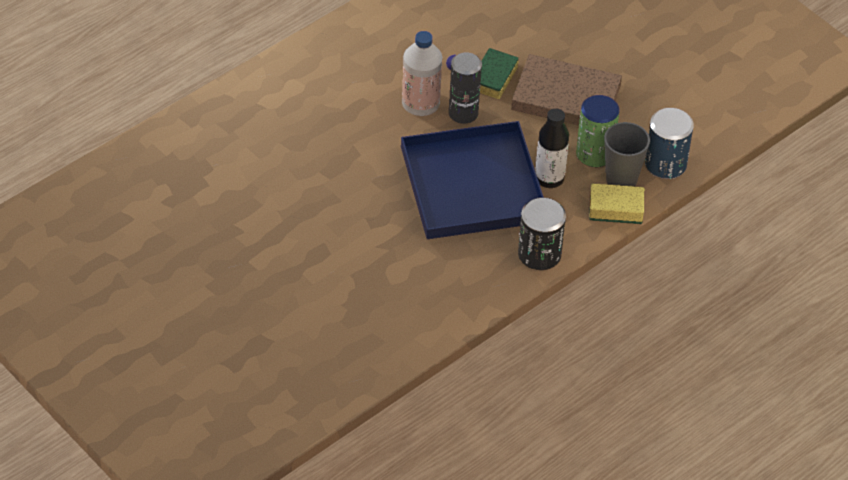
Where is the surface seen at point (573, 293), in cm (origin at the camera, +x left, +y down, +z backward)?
(-30.3, 10.8, -528.7)

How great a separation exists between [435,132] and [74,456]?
39.72 inches

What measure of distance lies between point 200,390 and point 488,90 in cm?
81.9

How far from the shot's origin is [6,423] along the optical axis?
5.03m

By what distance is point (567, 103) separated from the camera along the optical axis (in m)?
4.62

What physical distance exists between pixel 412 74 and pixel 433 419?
0.83 meters

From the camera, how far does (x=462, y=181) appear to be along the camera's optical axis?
4.52 m

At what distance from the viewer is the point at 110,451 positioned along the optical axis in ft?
13.56

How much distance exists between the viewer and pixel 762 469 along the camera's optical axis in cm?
502.1

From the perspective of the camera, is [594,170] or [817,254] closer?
[594,170]

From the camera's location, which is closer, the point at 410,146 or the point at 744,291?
the point at 410,146

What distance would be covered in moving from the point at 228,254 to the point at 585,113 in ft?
2.15

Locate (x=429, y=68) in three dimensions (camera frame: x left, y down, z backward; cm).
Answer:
(-1.0, -29.8, -453.5)

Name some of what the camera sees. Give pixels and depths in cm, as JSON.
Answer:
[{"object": "cup", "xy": [625, 153], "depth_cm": 452.9}, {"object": "sponge", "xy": [616, 204], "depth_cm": 445.9}]

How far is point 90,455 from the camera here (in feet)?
13.62

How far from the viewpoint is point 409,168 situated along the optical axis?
450.9cm

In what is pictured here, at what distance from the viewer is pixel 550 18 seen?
15.712 feet
